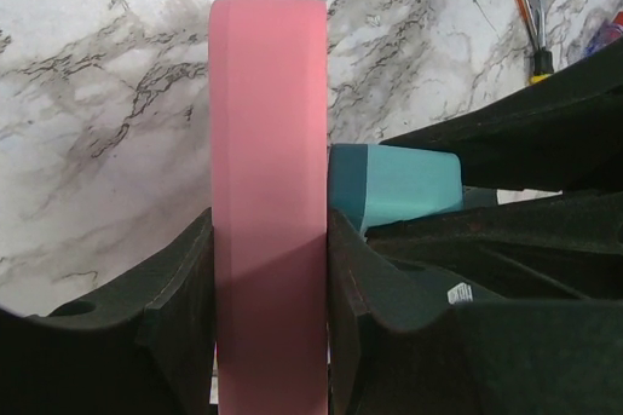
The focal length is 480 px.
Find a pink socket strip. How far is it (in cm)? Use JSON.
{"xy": [265, 41], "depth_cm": 11.7}
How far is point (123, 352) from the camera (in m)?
0.060
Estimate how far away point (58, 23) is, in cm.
19.6
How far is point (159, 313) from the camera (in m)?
0.074
